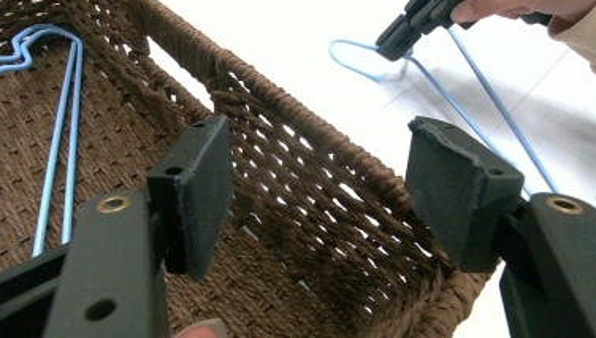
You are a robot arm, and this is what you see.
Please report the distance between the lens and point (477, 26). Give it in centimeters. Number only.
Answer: 47.7
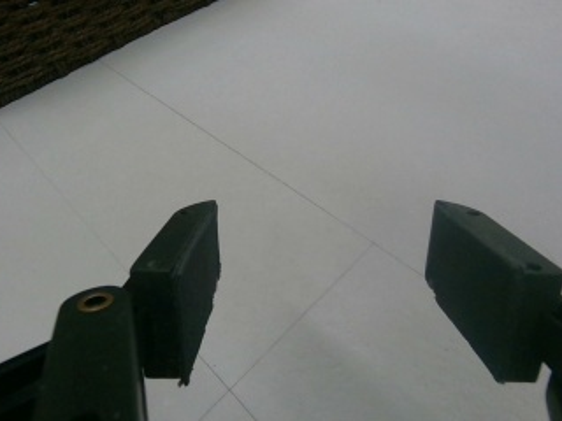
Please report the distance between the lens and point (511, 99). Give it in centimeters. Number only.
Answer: 24.2
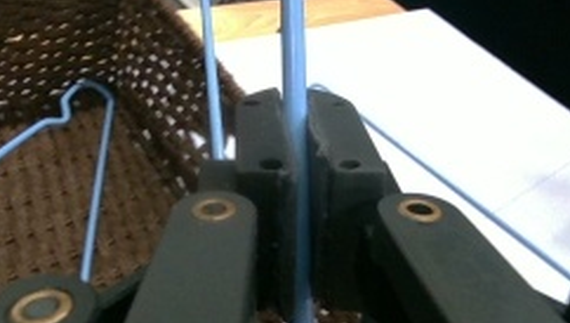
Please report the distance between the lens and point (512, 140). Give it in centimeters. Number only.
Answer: 57.4
